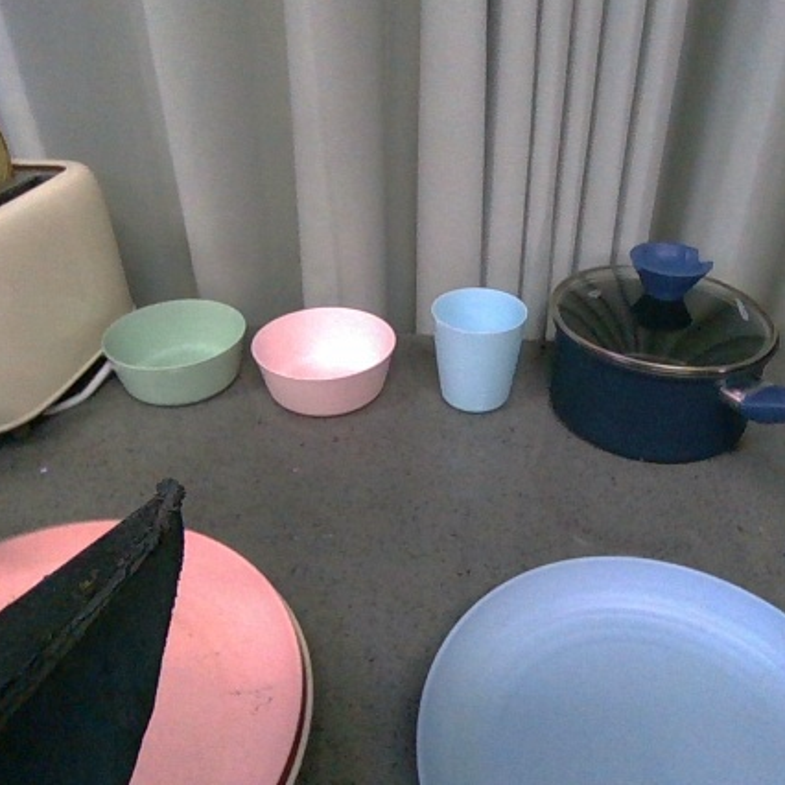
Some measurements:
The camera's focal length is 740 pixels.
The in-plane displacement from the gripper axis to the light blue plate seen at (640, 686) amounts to 11 cm right and 27 cm down.
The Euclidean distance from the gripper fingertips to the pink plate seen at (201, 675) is 33 cm.
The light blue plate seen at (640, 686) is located 33 cm from the end effector's fingertips.
